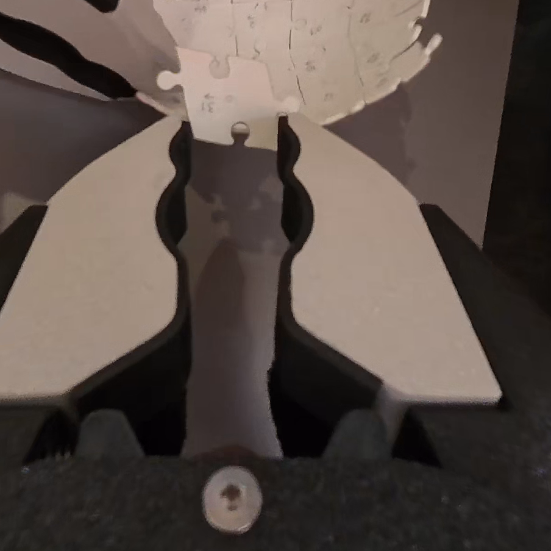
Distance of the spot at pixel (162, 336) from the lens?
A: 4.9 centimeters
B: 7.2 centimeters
B
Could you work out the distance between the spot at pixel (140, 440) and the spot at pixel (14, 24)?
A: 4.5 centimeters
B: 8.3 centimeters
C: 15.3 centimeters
C
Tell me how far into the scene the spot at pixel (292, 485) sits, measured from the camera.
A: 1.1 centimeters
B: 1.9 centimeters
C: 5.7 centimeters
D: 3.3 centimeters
C
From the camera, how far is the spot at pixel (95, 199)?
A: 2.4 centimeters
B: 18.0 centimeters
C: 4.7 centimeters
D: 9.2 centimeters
D
